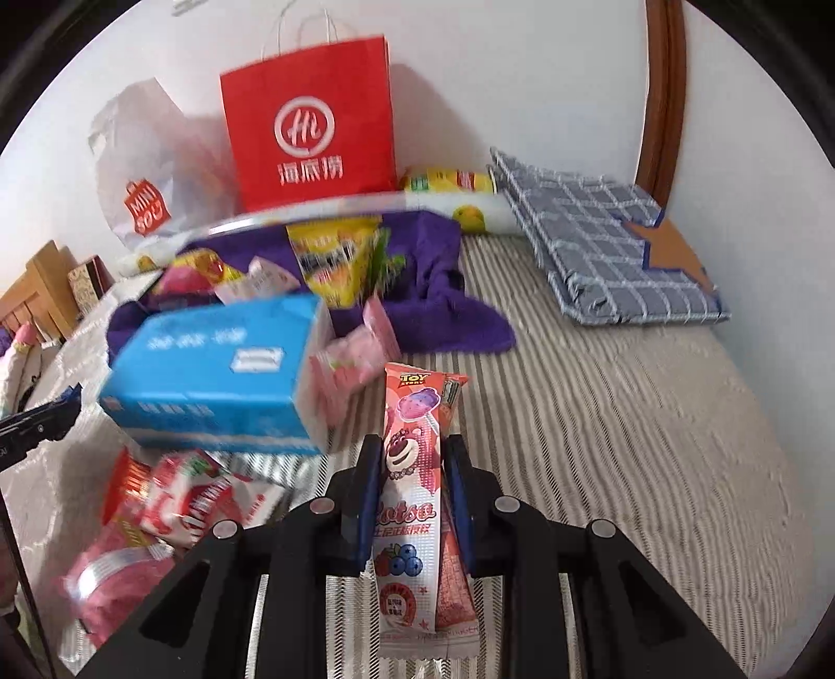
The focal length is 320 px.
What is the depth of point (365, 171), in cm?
36.6
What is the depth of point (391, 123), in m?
0.321
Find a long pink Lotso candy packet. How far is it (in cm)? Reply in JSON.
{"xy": [427, 611], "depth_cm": 7.4}
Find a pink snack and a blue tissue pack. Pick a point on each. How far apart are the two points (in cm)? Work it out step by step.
Pink snack: pixel (355, 359), depth ~ 18.1 cm
Blue tissue pack: pixel (210, 378), depth ~ 13.9 cm
Gap across the image ~ 7.0 cm
Depth gap = 18.1 - 13.9 = 4.2 cm
Total distance = sqrt(gap across the image**2 + depth gap**2) = sqrt(7.0**2 + 4.2**2) = 8.2 cm
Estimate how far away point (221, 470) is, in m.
0.147
